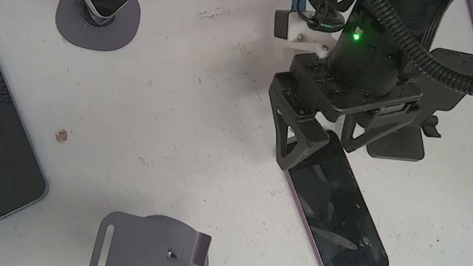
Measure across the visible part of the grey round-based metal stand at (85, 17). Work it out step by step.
Real size ≈ 8.4 cm
Opposite edges: (56, 11), (137, 29)
Size in pixels = sqrt((137 - 56)^2 + (29 - 11)^2) = 83 px
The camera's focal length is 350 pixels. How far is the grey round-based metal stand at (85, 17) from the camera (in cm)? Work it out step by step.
Distance from the camera = focal length * real size / size in pixels = 350 * 8.4 / 83 = 35.4 cm
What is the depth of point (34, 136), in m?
0.331
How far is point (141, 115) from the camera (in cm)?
36.1
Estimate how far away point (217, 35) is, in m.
0.414
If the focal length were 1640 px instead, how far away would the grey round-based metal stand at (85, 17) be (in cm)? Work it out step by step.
Distance from the camera = focal length * real size / size in pixels = 1640 * 8.4 / 83 = 166.0 cm
